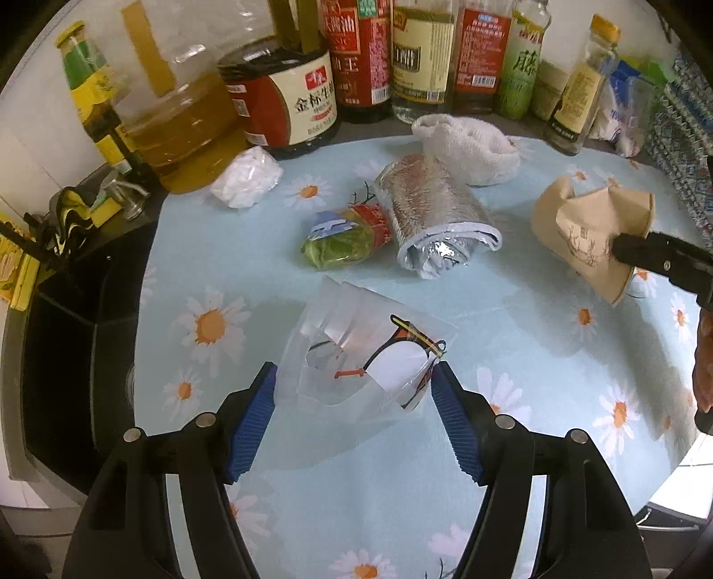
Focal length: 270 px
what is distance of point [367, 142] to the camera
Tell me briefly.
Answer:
Estimated at 24.1 centimeters.
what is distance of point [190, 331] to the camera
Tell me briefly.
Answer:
Estimated at 18.0 centimeters.
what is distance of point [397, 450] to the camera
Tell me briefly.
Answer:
Estimated at 14.4 centimeters.
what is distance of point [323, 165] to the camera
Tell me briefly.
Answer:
Estimated at 23.1 centimeters.
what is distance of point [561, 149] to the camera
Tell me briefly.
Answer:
Estimated at 23.0 centimeters.
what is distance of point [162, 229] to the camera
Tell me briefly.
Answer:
Estimated at 21.9 centimeters.
